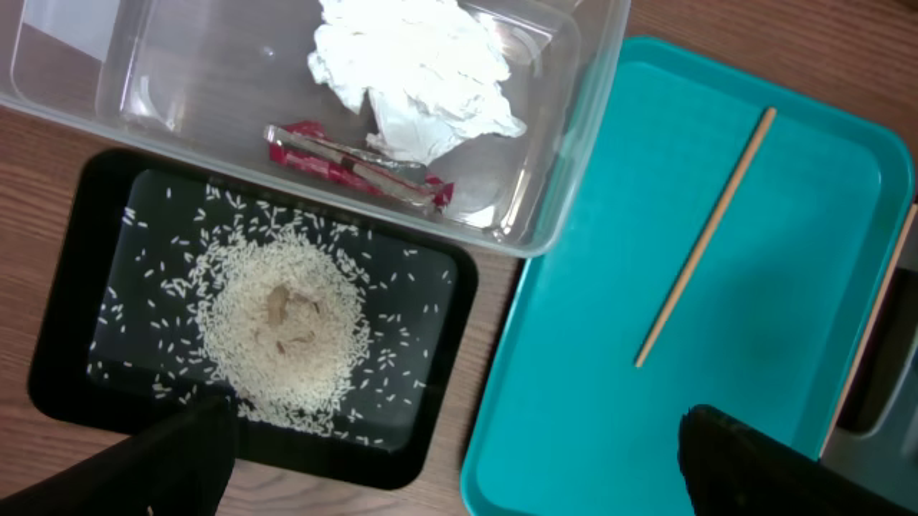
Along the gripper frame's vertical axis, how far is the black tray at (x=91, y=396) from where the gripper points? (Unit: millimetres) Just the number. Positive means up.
-169
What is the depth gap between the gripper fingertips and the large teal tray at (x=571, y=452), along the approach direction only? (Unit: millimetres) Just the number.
210
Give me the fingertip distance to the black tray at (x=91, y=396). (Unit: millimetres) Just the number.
374
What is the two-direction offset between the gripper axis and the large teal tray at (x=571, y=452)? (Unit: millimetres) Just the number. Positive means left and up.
-94, -247
